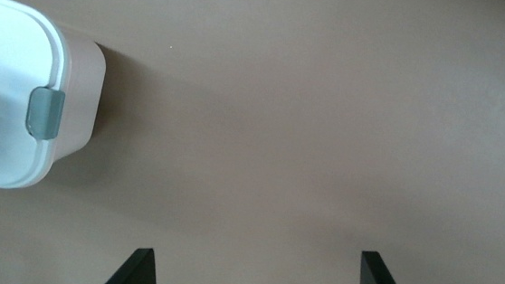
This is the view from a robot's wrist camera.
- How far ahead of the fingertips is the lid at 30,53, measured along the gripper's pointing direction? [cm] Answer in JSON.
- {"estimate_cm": 28.9}
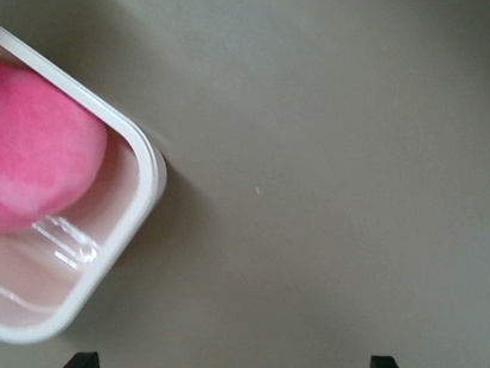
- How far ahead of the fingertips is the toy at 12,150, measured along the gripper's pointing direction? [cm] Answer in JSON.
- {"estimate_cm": 27.9}
